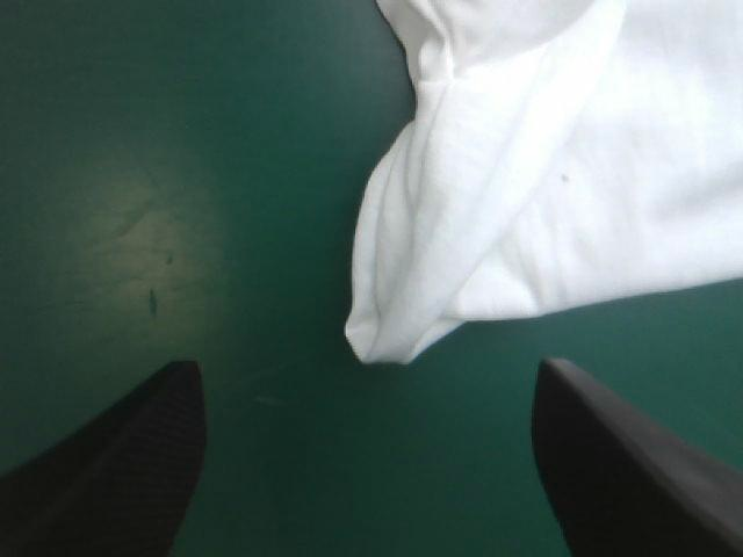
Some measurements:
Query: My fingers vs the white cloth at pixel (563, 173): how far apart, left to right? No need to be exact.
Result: 0.06 m to the right
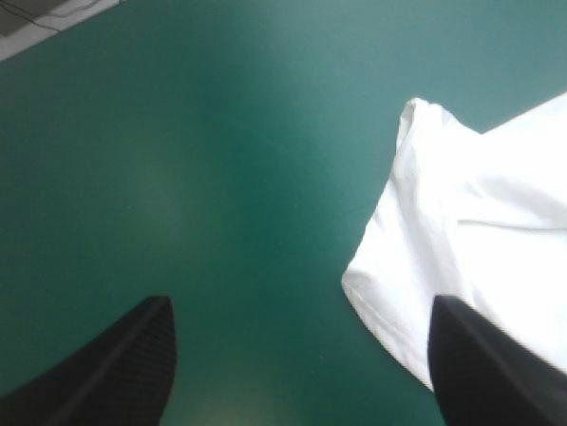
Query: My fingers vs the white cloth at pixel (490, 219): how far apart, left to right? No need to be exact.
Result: 0.15 m to the right
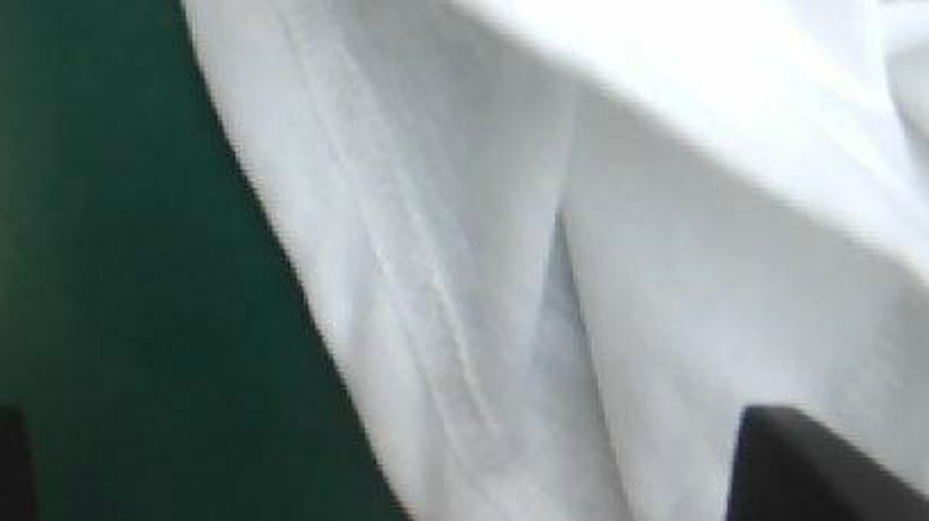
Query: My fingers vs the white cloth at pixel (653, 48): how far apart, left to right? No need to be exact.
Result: 0.03 m to the right
